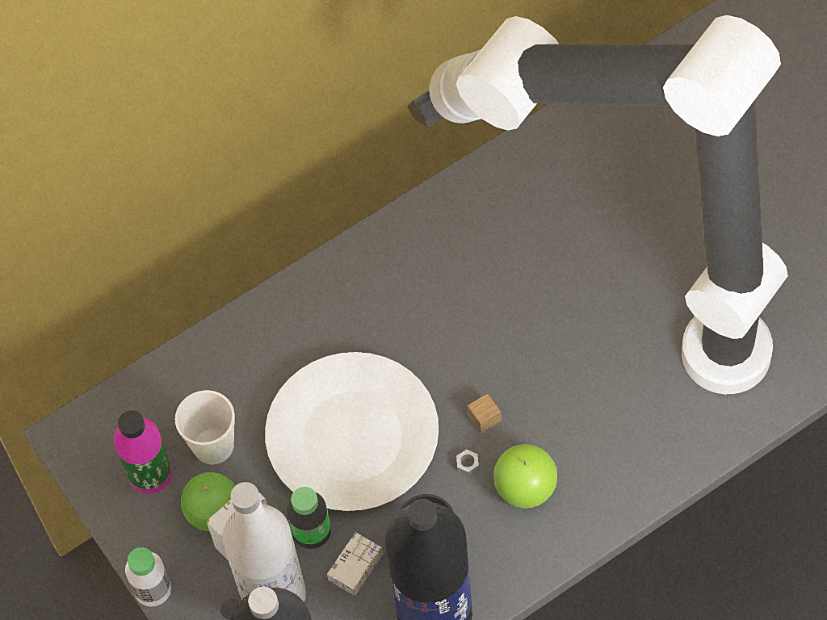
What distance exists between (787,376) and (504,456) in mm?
373

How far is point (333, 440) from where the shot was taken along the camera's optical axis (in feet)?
9.41

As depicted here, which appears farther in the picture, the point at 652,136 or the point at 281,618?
the point at 652,136

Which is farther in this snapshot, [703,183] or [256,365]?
[256,365]

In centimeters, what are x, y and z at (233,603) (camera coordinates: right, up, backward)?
(-21.1, -34.6, -278.0)

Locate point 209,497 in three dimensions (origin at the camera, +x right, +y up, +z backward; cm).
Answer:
(-24.0, -22.1, -277.7)

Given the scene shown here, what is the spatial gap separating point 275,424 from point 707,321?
1.761 ft

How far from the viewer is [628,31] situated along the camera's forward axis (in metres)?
3.41

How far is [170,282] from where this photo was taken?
316.8 cm

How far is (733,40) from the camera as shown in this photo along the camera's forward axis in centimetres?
236.6

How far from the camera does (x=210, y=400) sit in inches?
111.50

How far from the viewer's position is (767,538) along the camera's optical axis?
3.56 m

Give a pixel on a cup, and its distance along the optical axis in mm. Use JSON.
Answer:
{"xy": [207, 425], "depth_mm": 2878}

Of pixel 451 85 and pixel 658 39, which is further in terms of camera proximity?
pixel 658 39

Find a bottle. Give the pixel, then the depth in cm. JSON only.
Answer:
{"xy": [260, 545], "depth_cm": 258.2}

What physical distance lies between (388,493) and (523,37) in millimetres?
610

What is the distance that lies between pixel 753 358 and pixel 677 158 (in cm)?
31.5

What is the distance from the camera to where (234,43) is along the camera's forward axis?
2826 mm

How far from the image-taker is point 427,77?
10.387ft
